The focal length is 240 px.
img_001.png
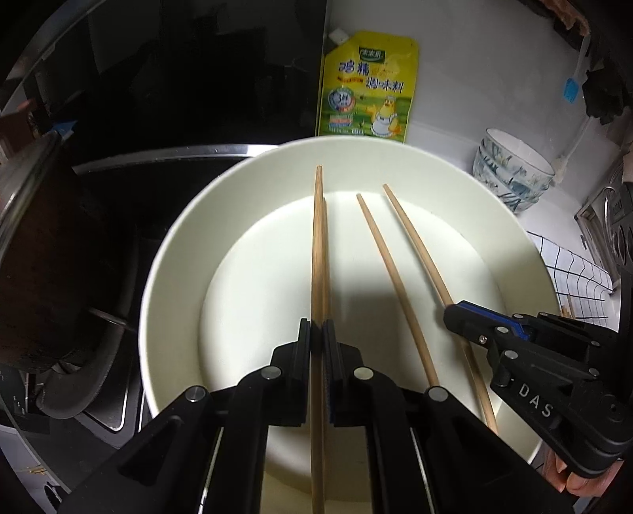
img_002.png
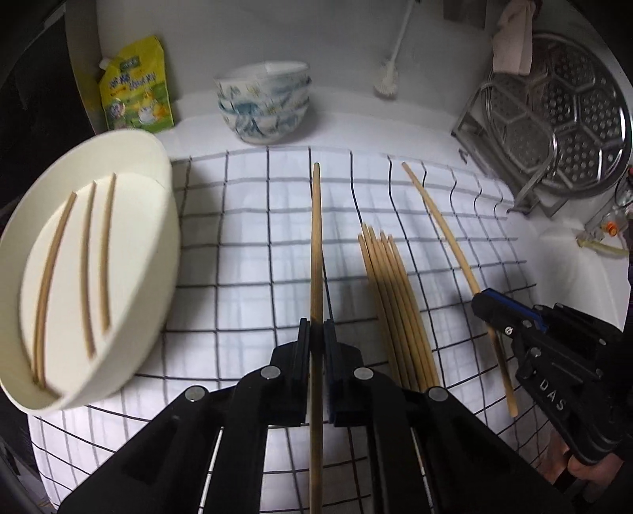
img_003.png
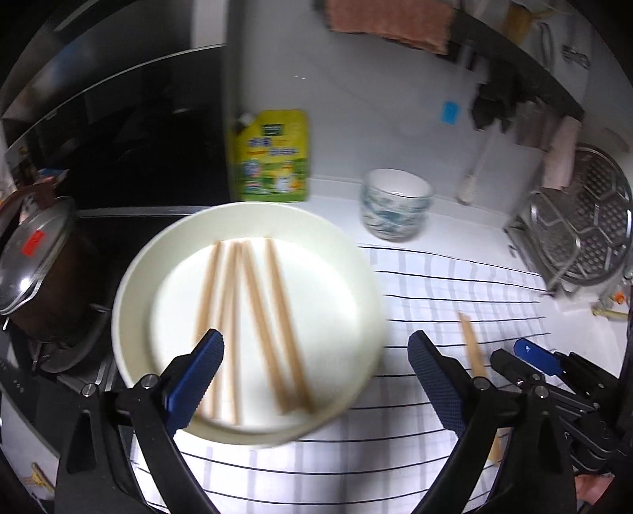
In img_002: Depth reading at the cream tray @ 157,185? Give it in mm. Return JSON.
{"answer_mm": 206}
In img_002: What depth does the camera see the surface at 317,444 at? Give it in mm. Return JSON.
{"answer_mm": 97}
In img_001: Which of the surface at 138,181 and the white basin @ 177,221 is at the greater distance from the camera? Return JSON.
{"answer": "surface at 138,181"}
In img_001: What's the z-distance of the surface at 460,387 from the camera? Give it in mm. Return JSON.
{"answer_mm": 143}
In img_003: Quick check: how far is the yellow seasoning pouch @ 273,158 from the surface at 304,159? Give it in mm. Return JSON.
{"answer_mm": 57}
